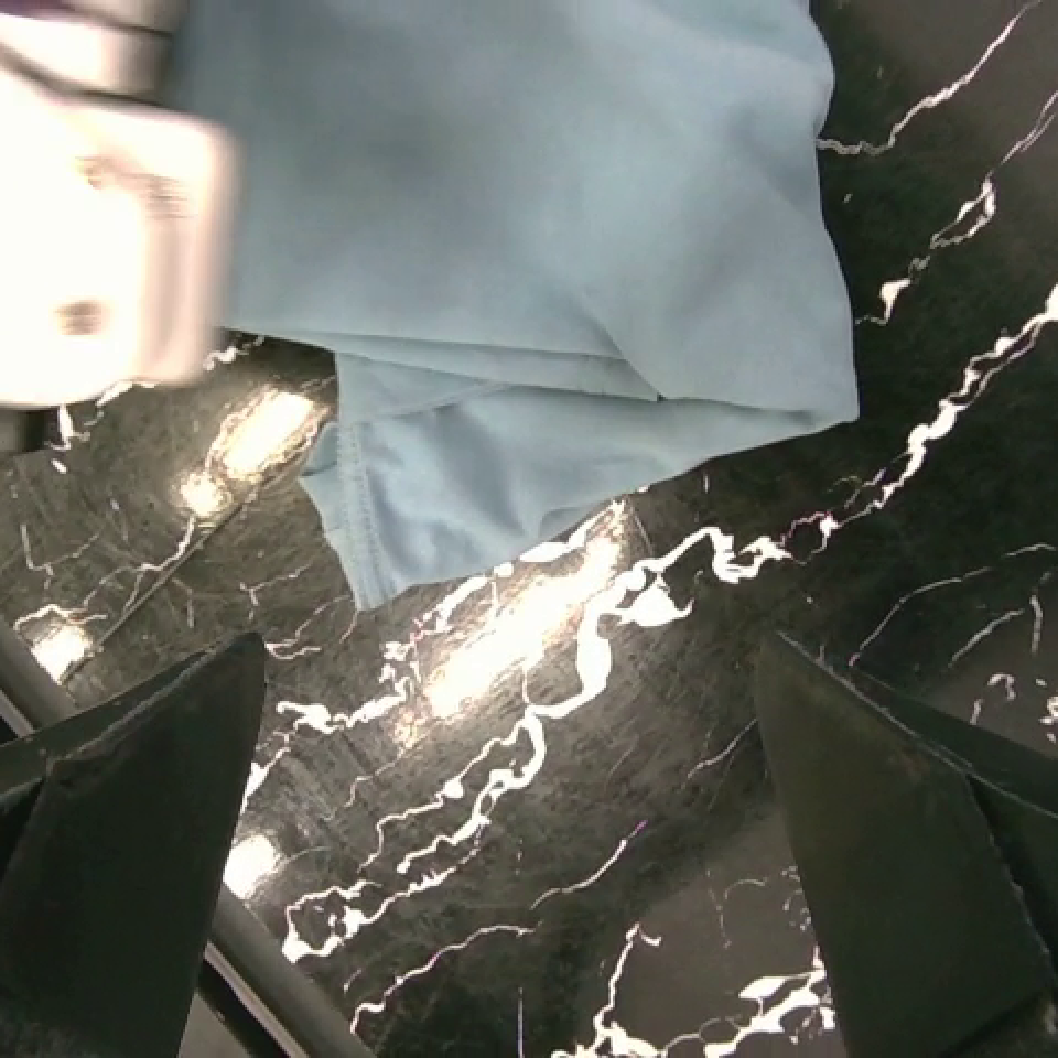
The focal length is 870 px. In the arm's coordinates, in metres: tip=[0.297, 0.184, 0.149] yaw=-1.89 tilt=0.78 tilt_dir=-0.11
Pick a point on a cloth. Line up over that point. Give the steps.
Cloth: at (538, 210)
Where the gripper would land: (596, 551)
Error right in the image: about -0.011 m
Error up in the image: about 0.102 m
Image right, in the arm's axes = (cos(yaw), sin(yaw)) = (cos(-1.89), sin(-1.89)) = (-0.314, -0.949)
Image up, in the arm's axes = (-sin(yaw), cos(yaw)) = (0.949, -0.314)
Move = error right * image right + error up * image up = -0.011 * (-0.314, -0.949) + 0.102 * (0.949, -0.314) = (0.100, -0.022) m
Target = tip + move = (0.297, 0.184) + (0.100, -0.022) = (0.397, 0.162) m
Length of the move = sqrt(0.100^2 + (-0.022)^2) = 0.102 m
Lined up already (within 0.02 m)? 0.102 >= 0.02, so no
